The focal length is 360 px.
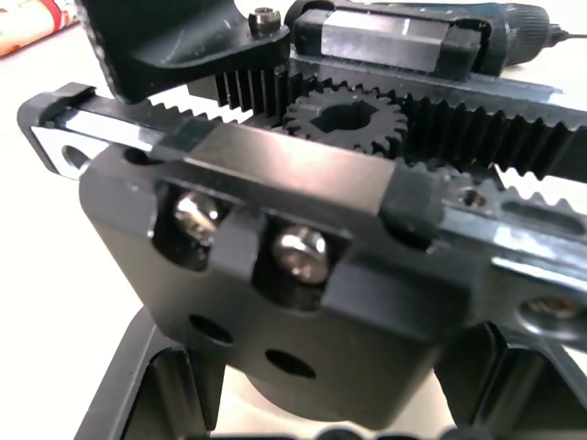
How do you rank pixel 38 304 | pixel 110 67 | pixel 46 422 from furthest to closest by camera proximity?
1. pixel 38 304
2. pixel 46 422
3. pixel 110 67

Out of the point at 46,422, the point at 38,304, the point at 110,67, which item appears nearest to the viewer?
the point at 110,67

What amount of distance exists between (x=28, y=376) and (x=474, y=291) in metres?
0.116

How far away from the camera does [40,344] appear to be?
104 millimetres

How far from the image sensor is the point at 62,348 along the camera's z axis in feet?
0.338

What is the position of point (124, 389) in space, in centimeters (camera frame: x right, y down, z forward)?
(-2.5, 2.4, 5.2)

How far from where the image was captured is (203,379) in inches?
2.51

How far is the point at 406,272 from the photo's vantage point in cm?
3.3

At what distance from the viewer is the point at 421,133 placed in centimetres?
6.2

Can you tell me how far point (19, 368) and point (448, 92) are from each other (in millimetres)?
125

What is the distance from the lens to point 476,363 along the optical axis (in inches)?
2.48

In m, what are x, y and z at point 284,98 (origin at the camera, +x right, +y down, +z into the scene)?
(-0.002, -0.022, 0.066)

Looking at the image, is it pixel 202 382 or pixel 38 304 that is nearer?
pixel 202 382

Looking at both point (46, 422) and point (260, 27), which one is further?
point (46, 422)

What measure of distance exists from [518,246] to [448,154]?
0.033m

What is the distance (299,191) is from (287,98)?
0.038m

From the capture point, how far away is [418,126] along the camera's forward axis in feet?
0.202

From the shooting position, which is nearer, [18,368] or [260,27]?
[260,27]

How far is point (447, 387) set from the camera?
2.85 inches

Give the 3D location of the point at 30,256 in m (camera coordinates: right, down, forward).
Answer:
(-0.095, 0.013, 0.129)

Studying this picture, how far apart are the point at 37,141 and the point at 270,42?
0.042 m

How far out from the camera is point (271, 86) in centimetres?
6.6

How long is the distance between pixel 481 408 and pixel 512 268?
0.046 metres
